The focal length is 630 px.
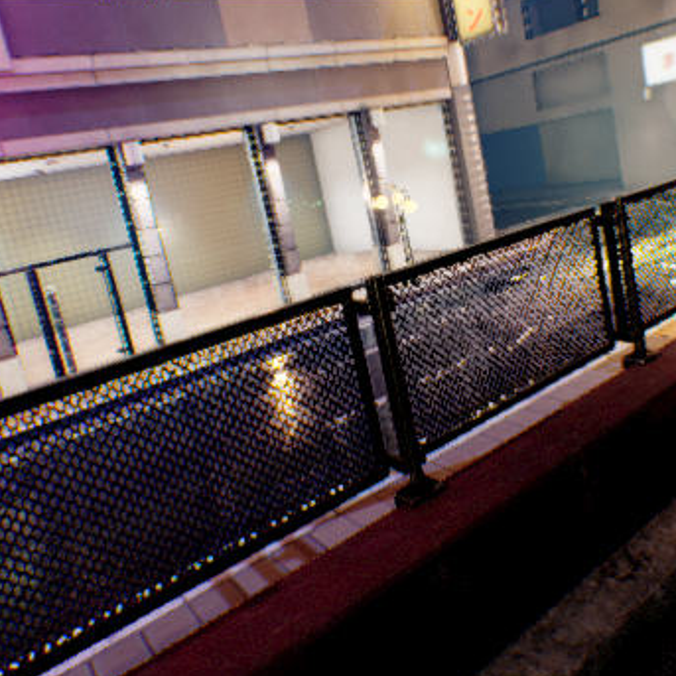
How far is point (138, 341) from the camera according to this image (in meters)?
15.2

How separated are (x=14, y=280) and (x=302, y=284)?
8.92 m

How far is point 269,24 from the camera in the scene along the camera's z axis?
13098mm

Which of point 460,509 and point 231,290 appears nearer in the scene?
point 460,509

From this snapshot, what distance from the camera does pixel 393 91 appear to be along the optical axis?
15144mm

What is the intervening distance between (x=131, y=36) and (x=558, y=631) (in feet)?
39.9

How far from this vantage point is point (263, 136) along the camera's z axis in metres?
13.6

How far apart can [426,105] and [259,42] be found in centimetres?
498

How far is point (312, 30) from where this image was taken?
1362cm

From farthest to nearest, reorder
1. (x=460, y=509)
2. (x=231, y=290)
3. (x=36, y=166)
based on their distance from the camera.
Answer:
1. (x=231, y=290)
2. (x=36, y=166)
3. (x=460, y=509)

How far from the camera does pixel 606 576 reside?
12.6ft

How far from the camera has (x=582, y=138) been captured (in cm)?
2923

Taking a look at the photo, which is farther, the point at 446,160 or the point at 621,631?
the point at 446,160

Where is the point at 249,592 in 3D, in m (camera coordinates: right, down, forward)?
(-0.62, 1.85, 5.09)

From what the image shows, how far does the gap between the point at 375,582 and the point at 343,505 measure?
2819 mm

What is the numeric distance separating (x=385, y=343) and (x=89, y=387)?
146cm

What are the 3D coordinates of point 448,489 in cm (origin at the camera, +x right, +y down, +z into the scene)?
(66, 85, 373)

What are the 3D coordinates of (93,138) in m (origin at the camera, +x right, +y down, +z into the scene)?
(-4.48, -3.77, 11.94)

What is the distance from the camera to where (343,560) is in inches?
132

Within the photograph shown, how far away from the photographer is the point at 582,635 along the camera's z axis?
3494mm

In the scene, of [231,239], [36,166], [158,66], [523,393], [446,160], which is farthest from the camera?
[231,239]

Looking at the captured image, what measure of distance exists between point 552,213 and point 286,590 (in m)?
22.0

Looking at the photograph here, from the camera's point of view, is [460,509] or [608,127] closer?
[460,509]
